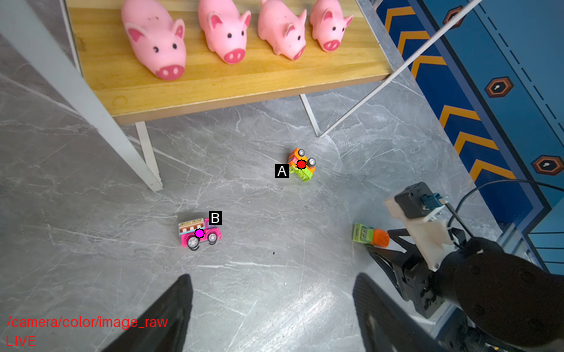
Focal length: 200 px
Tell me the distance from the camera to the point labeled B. 0.242 m
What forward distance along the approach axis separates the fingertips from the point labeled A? 0.228 m
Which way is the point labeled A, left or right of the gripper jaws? right
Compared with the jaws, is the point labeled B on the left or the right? left
